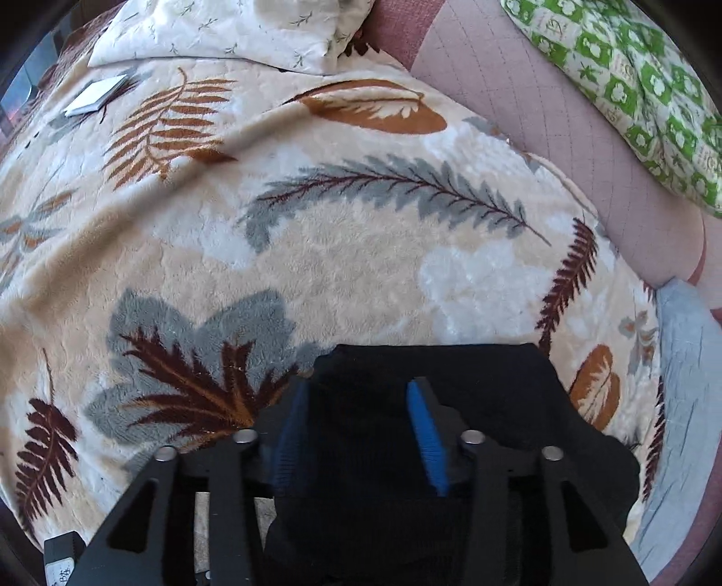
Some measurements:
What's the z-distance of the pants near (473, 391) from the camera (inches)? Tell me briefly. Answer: The pants near (473, 391) appears at a camera distance of 6.0 inches.
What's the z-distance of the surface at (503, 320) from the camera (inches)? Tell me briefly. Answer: The surface at (503, 320) appears at a camera distance of 7.0 inches.
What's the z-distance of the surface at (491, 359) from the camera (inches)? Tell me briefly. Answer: The surface at (491, 359) appears at a camera distance of 6.3 inches.
